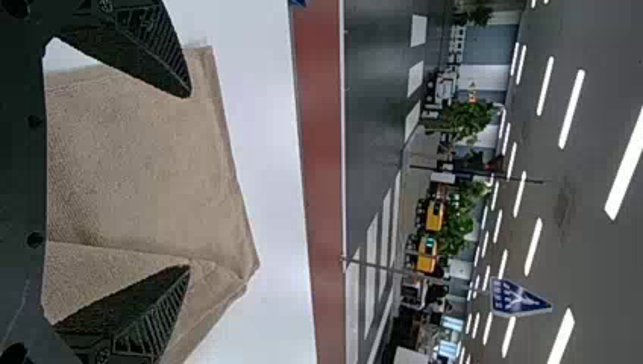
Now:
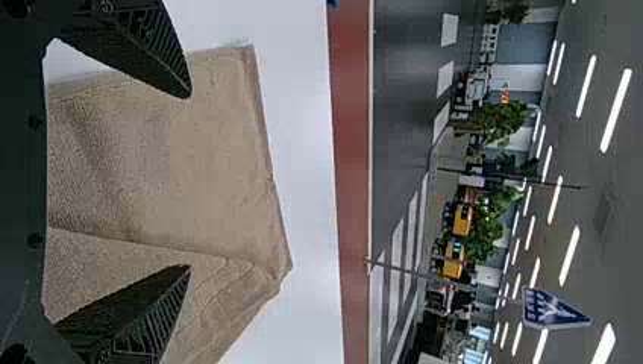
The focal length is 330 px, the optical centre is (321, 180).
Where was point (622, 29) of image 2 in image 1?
[575, 33]
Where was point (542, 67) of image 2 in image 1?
[506, 67]
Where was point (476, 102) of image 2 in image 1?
[446, 101]
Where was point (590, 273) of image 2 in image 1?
[552, 263]
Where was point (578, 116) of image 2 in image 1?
[539, 114]
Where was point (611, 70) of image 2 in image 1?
[567, 71]
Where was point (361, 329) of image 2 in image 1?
[338, 327]
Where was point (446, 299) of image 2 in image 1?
[420, 293]
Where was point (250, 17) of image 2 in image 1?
[209, 18]
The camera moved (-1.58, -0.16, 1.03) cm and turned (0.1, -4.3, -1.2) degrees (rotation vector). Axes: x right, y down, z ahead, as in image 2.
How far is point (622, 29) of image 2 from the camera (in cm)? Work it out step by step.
Match in image 1: (575, 33)
Lens distortion: small
Without the rotation = (575, 33) rotated by (-0.1, 4.3, 1.2) degrees = (620, 30)
Shift in x = 620 - 622 = -2 px, too small to triangulate
Depth ~ 535.3 cm
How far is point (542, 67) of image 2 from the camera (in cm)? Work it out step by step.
Match in image 1: (506, 67)
Lens distortion: small
Without the rotation = (506, 67) rotated by (-0.1, 4.3, 1.2) degrees = (542, 67)
Shift in x = 542 - 542 = 0 px, too small to triangulate
Depth ~ 1164.4 cm
